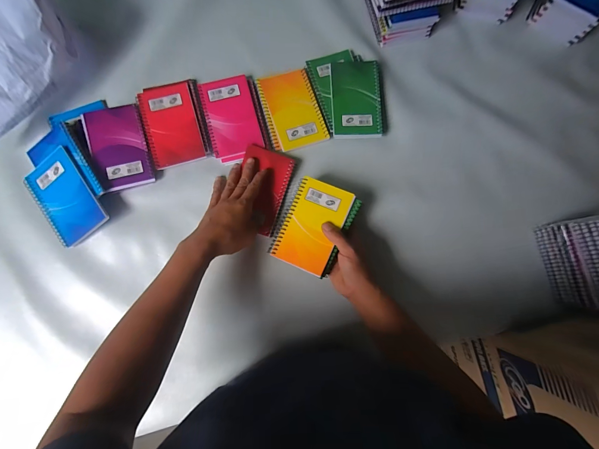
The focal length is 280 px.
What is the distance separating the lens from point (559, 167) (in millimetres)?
497

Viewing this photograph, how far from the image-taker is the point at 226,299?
0.436m

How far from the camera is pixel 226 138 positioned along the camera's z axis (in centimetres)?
46.4

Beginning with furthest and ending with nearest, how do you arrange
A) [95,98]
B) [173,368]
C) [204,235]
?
[95,98]
[173,368]
[204,235]

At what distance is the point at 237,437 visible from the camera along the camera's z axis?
22.1cm

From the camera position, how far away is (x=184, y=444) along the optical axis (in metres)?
0.229

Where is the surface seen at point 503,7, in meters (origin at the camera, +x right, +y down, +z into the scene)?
(0.355, -0.377, 0.494)

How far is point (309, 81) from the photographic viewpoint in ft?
1.585

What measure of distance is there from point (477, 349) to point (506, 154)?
1.195 ft

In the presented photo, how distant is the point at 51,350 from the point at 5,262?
0.489 feet

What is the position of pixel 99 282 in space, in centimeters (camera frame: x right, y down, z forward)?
(-30.3, 8.8, 43.0)

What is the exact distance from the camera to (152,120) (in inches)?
18.06

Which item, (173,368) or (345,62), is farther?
(345,62)

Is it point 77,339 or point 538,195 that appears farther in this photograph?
point 538,195

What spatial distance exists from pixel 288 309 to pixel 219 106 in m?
0.349

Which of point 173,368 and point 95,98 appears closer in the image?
point 173,368

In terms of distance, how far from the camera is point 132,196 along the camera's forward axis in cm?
44.9

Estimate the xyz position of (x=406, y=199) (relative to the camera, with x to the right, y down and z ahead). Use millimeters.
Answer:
(181, -43, 480)

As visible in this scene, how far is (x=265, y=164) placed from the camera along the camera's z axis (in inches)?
17.96

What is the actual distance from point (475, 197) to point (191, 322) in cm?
50.3

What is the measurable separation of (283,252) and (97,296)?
0.947 feet

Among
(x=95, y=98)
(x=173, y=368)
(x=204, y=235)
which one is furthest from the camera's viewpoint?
(x=95, y=98)

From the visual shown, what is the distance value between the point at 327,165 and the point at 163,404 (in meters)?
0.438
